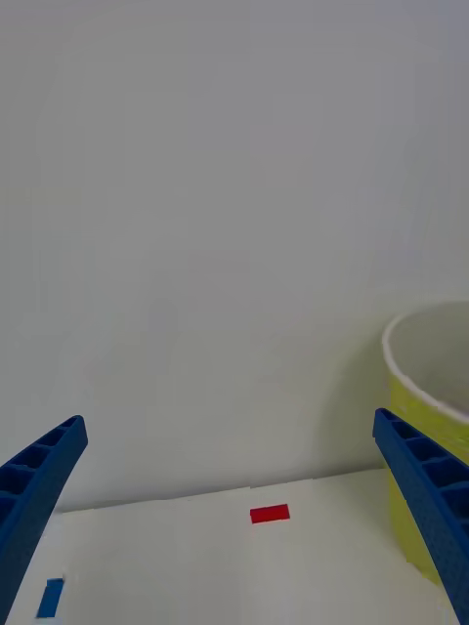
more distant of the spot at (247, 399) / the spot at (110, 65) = The spot at (247, 399)
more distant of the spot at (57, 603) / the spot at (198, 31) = The spot at (57, 603)
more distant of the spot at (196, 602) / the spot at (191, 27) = The spot at (196, 602)
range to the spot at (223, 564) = 0.408m
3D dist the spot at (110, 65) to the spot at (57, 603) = 0.502m
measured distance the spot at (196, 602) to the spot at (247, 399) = 0.205m
